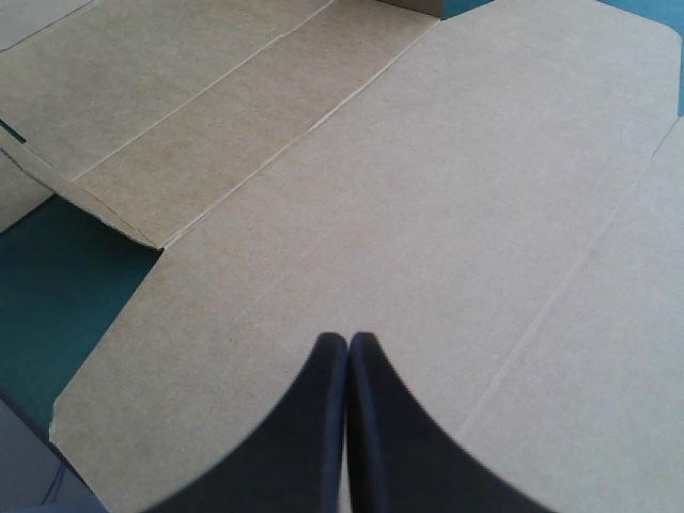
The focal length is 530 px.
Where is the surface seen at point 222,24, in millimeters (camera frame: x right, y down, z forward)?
(-97, -170, 436)

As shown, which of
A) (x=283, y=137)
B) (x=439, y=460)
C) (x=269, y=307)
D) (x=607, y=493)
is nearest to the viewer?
(x=439, y=460)

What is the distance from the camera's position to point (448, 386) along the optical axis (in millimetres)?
249

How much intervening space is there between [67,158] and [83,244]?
7.7 centimetres

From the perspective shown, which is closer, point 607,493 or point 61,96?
point 607,493

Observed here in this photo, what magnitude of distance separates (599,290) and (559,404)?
0.068 m

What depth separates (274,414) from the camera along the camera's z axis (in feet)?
0.276

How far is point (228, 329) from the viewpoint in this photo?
0.273m

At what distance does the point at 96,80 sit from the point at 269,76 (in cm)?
13.2

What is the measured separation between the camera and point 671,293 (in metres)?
0.271

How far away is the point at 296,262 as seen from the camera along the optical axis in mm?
295

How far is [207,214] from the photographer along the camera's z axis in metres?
0.319

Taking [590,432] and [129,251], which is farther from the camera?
[129,251]

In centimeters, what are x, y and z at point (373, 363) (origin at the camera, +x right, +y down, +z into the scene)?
(0.6, 2.5, 10.1)

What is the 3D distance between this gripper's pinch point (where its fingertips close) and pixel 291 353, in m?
0.146

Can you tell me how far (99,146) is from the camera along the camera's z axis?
0.359 meters

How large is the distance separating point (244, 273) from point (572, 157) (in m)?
0.211

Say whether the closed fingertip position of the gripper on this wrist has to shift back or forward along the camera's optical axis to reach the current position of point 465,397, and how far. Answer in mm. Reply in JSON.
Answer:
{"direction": "forward", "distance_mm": 123}

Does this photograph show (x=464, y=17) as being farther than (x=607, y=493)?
Yes

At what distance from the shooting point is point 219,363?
0.263 meters

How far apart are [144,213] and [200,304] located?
0.078 metres

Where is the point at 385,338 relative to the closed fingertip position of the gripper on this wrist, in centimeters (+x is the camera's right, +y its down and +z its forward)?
(2.1, 2.1, 14.3)

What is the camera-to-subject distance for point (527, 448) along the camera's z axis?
0.231 m

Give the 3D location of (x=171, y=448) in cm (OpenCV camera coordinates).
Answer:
(-7.6, 9.8, 24.0)

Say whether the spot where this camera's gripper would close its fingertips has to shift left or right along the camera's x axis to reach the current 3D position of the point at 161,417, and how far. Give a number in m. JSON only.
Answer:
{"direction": "left", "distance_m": 0.085}

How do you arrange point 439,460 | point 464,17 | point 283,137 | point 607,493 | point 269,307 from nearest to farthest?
point 439,460, point 607,493, point 269,307, point 283,137, point 464,17

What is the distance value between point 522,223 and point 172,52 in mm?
295
